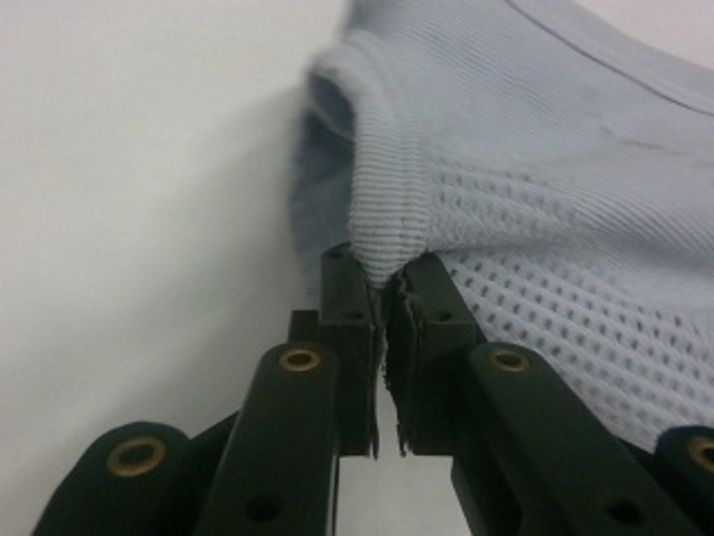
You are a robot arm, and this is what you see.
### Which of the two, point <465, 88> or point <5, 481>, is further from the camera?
point <465, 88>

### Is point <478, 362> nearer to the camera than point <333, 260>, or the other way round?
point <478, 362>

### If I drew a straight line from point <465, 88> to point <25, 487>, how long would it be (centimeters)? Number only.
17.3

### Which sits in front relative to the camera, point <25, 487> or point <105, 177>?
point <25, 487>

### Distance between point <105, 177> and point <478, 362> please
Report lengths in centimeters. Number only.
13.1

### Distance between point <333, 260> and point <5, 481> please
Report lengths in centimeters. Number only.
9.3

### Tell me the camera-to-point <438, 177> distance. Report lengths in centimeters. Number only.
12.9

